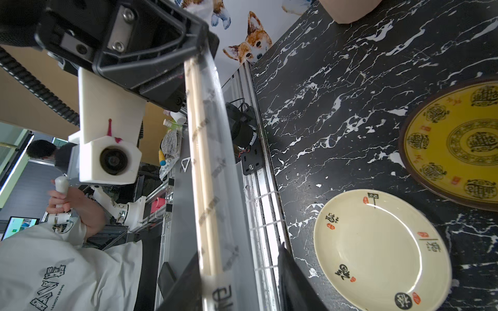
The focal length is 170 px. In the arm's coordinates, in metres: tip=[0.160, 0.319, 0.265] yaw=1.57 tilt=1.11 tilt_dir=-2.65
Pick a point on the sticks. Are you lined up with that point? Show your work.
Sticks: at (200, 161)
Where the gripper would land, going straight down: (251, 258)
Error right in the picture ≈ 0.005 m (measured parallel to the ground, though from here the point appears left of the landing spot)
Error up in the picture ≈ 0.039 m
Picture right, in the arm's axes = (cos(yaw), sin(yaw)) = (cos(1.57), sin(1.57)) = (0.001, 1.000)
Picture up, in the arm's axes = (-sin(yaw), cos(yaw)) = (-1.000, 0.001)
Move = error right · picture right + error up · picture up = 0.005 · (0.001, 1.000) + 0.039 · (-1.000, 0.001) = (-0.039, 0.005) m
New position = tip + move = (0.160, 0.319) + (-0.039, 0.005) = (0.121, 0.324) m
Distance to move = √((-0.039)² + 0.005²) = 0.039 m
Lined up (within 0.02 m)? 0.039 ≥ 0.02, so no
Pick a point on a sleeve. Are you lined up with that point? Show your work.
Sleeve: at (225, 161)
Where the gripper would land, going straight down: (251, 258)
Error right in the picture ≈ 0.011 m (measured parallel to the ground, though from here the point appears left of the landing spot)
Error up in the picture ≈ 0.040 m
Picture right, in the arm's axes = (cos(yaw), sin(yaw)) = (cos(1.57), sin(1.57)) = (0.001, 1.000)
Picture up, in the arm's axes = (-sin(yaw), cos(yaw)) = (-1.000, 0.001)
Move = error right · picture right + error up · picture up = 0.011 · (0.001, 1.000) + 0.040 · (-1.000, 0.001) = (-0.040, 0.011) m
New position = tip + move = (0.160, 0.319) + (-0.040, 0.011) = (0.120, 0.330) m
Distance to move = √((-0.040)² + 0.011²) = 0.041 m
Lined up (within 0.02 m)? 0.041 ≥ 0.02, so no
